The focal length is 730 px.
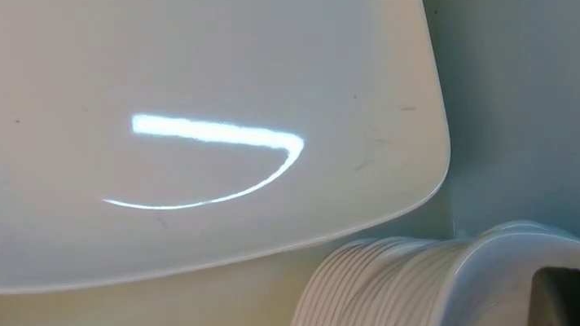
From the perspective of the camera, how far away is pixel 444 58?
1.490 ft

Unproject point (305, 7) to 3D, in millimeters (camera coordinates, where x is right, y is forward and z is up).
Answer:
(7, 318, 68)

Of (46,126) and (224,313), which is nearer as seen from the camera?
(46,126)

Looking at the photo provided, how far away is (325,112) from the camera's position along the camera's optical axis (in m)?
0.316

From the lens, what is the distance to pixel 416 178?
1.038 feet

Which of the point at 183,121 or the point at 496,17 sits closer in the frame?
the point at 183,121

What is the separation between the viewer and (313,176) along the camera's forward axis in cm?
30.9

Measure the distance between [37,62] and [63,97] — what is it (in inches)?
0.63

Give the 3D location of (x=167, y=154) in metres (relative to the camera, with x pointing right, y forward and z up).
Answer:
(-0.048, 0.290, 0.003)

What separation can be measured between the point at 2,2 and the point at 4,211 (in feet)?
0.252

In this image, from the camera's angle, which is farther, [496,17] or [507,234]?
[496,17]

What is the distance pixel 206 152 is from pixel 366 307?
0.299 ft

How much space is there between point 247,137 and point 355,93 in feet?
0.177

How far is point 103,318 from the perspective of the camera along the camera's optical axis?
0.346 m

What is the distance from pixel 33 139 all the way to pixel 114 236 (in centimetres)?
4.6

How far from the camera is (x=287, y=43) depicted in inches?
12.35

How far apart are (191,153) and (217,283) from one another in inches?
3.88

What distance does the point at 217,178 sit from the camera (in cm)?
29.6

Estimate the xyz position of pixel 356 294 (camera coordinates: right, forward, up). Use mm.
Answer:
(29, 318, -56)

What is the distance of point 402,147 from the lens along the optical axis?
0.320m

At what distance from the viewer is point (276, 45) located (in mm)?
312
